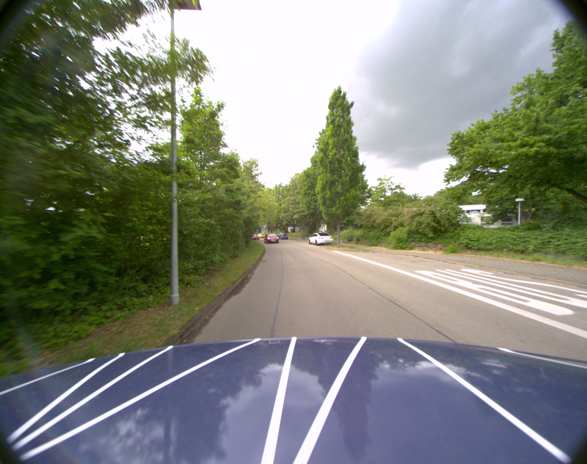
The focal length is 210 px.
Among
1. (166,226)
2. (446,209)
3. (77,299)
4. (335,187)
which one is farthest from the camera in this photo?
(335,187)

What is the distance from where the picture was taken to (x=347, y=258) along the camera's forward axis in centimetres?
1244

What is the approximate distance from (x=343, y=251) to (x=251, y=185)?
8599mm

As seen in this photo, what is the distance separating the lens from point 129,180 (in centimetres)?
273

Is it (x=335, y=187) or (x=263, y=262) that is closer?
(x=263, y=262)

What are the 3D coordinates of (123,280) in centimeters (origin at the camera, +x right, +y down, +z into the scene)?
(-364, 98, 440)

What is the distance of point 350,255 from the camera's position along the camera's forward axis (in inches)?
549

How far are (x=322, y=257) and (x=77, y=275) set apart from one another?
12.2 m

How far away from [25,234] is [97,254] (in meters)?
0.74

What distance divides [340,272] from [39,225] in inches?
315

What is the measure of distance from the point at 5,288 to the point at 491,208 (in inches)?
2801

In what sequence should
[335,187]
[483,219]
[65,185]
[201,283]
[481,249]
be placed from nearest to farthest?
[65,185] → [201,283] → [481,249] → [335,187] → [483,219]

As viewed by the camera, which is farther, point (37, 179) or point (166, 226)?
point (166, 226)

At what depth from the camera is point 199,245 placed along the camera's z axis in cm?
619

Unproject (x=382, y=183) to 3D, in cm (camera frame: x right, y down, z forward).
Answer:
(2355, -1355, 5531)

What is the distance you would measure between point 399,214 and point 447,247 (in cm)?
494

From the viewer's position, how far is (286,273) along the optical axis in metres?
8.80

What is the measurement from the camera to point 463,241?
37.1 feet

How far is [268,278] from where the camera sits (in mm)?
8003

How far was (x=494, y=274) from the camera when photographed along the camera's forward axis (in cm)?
704

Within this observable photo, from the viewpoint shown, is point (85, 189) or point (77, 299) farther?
point (77, 299)

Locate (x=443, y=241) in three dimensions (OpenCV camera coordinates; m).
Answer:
(8.87, 0.43, 12.30)

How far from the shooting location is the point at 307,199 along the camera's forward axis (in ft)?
91.0
